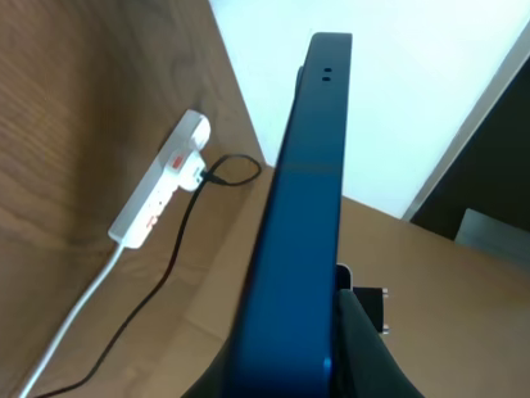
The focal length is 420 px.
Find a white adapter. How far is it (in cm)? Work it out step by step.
Location: (176, 171)
Opposite edges: (128, 246), (209, 121)
Apparent size = sqrt((209 - 128)^2 + (246 - 121)^2) = 149 px
Actual size: about 20.5 cm
Distance = focal length * actual size / apparent size = 420 * 20.5 / 149 = 57.8 cm
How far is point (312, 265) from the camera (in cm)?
7.1
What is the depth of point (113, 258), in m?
0.553
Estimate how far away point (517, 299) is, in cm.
85.0
